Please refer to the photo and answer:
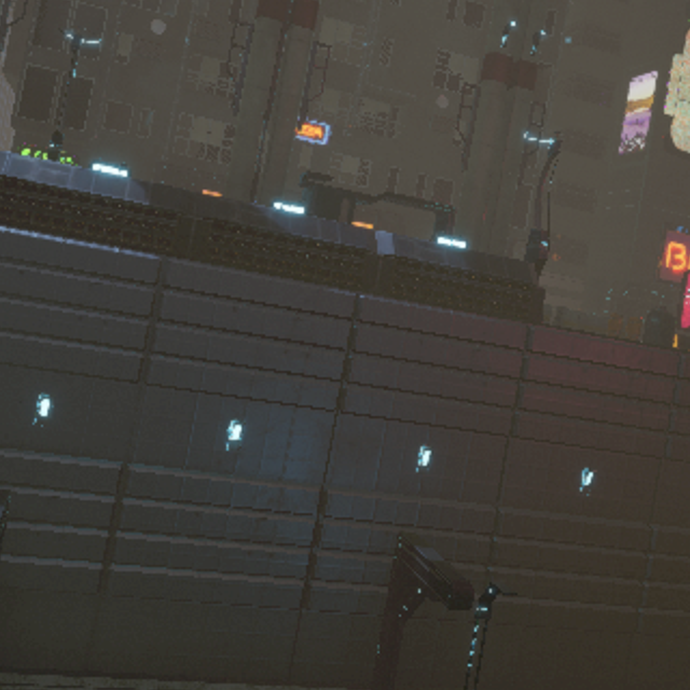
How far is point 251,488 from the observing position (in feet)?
68.4

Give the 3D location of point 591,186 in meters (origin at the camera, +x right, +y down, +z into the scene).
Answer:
(13.59, -9.09, 39.45)

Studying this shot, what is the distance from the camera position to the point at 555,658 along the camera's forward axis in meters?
25.4

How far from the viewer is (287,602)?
854 inches

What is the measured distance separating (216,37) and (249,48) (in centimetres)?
662

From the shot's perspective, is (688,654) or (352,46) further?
(352,46)

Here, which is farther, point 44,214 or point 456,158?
point 456,158

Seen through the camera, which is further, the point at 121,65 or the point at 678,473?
the point at 121,65

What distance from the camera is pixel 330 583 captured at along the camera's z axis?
22.2 metres

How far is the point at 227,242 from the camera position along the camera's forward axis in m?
20.4

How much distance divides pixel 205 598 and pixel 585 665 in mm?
13448

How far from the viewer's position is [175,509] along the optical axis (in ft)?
66.1

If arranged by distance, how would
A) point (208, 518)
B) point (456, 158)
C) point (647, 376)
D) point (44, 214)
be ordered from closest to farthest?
point (44, 214), point (208, 518), point (647, 376), point (456, 158)

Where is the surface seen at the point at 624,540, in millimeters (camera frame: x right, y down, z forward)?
(9220, 6347, 25524)

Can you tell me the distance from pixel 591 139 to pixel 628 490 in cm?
2197

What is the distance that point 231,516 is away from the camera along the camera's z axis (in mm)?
20755

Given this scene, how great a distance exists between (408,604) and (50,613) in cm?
1027

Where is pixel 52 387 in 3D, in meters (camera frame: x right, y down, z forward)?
(-8.19, 1.11, 18.73)

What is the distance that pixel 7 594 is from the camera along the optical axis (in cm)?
1909

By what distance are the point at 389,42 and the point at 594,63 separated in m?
13.2

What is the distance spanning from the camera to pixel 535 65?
27.1 m

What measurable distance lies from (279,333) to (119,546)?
7.50 m

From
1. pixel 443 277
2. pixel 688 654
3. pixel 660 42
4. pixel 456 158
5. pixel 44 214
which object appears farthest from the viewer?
pixel 660 42
